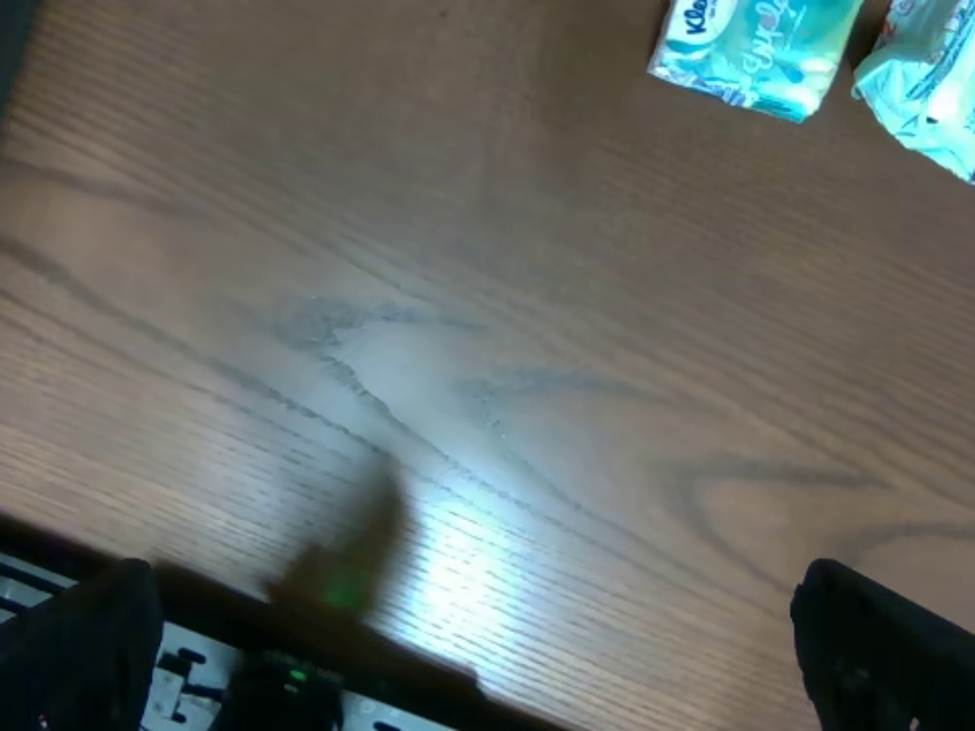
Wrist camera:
Question: What's the sideways correction so the jaws line up with the teal pack in cm?
Answer: Right 11.9 cm.

Question: up or down in the cam view to aim at the teal pack
Answer: Up.

Question: would 46 cm of forward travel leave the gripper short of the teal pack
Answer yes or no.
Answer: No.

